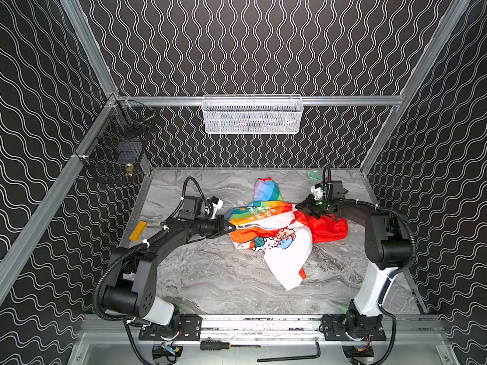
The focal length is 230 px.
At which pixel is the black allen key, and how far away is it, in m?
(318, 343), 0.724 m
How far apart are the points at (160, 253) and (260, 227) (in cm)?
46.6
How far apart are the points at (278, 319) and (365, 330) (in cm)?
26.8
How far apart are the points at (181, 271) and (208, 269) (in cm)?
10.2
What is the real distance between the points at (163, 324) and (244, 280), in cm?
32.7
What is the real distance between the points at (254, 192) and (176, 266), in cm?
48.1
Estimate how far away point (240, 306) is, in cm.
80.5
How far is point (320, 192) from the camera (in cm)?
95.4
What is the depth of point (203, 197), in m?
0.82
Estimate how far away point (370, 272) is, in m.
0.60
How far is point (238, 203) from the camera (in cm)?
108.6
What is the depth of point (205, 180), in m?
1.18
